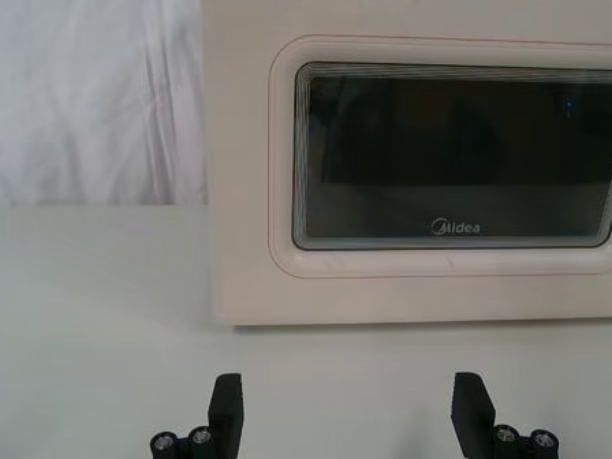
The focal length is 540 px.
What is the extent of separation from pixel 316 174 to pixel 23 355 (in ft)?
0.80

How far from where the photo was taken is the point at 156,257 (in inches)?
20.36

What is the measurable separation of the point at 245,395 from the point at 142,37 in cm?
45.2

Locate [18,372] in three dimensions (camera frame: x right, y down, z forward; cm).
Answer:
(-19.5, 9.7, 37.3)

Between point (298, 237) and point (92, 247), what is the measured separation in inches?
10.42

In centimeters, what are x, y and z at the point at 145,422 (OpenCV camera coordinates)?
(-9.7, 11.7, 33.3)

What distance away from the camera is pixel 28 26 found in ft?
1.99

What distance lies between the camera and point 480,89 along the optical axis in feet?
1.09

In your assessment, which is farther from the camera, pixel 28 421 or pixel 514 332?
pixel 514 332

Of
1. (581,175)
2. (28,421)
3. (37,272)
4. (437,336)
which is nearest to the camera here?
(28,421)

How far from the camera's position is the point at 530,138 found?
34.9 cm

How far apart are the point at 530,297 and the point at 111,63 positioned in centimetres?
51.9

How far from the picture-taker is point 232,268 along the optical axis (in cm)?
36.7

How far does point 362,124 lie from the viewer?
33.6cm

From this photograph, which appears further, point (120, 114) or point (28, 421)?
point (120, 114)

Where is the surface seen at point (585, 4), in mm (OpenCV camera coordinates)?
(164, -132, 308)

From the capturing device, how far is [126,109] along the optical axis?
25.71 inches

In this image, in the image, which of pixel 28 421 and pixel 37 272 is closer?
pixel 28 421

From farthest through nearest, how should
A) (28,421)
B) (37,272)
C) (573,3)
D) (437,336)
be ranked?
(37,272) → (437,336) → (28,421) → (573,3)

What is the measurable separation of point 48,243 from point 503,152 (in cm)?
43.5

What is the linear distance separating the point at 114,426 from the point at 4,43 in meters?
0.49

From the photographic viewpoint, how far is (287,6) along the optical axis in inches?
11.57

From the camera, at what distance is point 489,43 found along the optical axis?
313mm
